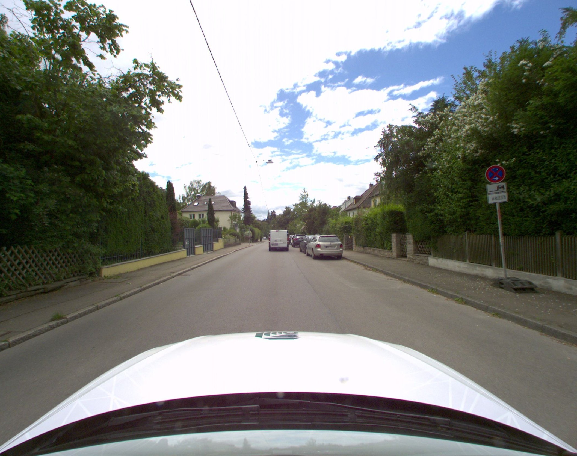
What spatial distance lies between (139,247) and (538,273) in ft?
43.2

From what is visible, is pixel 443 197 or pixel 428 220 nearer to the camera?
pixel 443 197

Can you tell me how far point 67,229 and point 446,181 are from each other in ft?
37.1

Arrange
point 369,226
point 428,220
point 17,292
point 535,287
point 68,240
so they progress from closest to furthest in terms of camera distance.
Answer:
point 17,292 → point 535,287 → point 68,240 → point 428,220 → point 369,226

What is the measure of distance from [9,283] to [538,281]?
38.9 feet

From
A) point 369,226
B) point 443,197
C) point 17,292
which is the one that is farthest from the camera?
point 369,226

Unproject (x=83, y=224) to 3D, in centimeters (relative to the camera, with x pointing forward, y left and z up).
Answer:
(769, 624, 10)

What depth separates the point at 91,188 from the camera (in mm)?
7666

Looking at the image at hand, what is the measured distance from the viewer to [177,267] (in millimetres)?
12307

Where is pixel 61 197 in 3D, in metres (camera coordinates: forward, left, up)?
(6.70, 6.06, 0.79)

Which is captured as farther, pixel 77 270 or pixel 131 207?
pixel 131 207

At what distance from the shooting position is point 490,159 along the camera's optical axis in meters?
7.23

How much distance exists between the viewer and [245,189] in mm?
78208

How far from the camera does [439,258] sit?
1000 centimetres

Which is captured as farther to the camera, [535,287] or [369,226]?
[369,226]

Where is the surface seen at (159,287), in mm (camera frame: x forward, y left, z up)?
(8000, 4059, -1841)

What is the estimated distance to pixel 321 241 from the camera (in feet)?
50.4

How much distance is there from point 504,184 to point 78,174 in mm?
10819

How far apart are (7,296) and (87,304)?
5.46ft

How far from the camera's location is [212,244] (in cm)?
2441

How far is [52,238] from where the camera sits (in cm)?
661

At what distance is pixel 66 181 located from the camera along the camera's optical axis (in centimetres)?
655

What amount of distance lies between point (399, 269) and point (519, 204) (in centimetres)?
416
